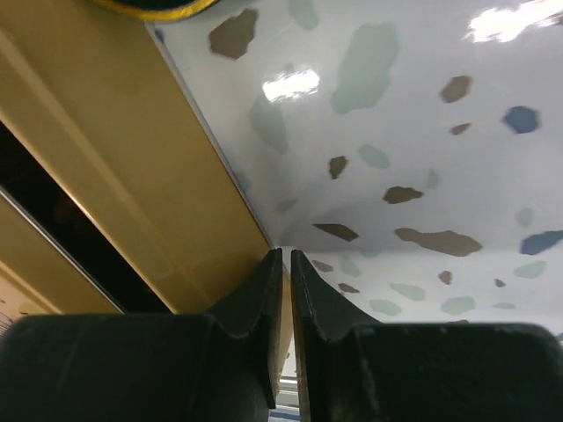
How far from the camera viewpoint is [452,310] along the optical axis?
0.16m

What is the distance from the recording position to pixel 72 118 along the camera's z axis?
0.08m

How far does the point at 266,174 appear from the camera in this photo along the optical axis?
0.437 feet

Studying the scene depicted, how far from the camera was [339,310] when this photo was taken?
82 mm

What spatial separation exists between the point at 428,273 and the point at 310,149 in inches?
2.91

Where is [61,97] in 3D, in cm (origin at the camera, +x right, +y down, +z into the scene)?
(-5.4, -2.8, 8.1)

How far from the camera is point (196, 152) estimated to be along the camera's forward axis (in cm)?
12.2

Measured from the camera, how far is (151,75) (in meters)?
0.11

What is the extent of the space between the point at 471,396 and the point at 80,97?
0.324 ft

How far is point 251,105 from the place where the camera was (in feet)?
0.38

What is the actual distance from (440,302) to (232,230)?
0.320 feet

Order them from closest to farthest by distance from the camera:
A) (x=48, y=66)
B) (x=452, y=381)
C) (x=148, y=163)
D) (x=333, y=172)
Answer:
1. (x=452, y=381)
2. (x=48, y=66)
3. (x=148, y=163)
4. (x=333, y=172)

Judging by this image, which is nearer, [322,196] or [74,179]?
[74,179]

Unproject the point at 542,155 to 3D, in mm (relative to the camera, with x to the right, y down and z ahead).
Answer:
(75, -18, 101)

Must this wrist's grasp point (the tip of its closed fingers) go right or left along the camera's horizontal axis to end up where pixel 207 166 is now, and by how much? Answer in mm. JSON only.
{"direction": "left", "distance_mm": 28}

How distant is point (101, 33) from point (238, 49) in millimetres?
37

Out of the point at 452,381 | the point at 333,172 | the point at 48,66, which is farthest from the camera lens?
the point at 333,172

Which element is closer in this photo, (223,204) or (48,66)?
(48,66)

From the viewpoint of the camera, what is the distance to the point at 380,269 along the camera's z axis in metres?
0.15

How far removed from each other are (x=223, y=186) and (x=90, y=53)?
2.39 inches

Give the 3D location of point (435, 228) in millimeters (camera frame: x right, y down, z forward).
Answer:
(55, 4, 128)

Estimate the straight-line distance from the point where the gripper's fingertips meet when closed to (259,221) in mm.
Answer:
19

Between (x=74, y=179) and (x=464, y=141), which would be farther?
(x=464, y=141)

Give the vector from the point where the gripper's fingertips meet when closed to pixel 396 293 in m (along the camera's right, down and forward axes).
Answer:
(0.051, 0.017, 0.009)

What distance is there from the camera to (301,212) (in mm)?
141

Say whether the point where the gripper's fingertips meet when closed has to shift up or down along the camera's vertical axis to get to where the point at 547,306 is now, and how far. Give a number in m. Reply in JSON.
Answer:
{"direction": "down", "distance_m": 0.018}

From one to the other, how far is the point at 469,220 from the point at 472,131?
0.04m
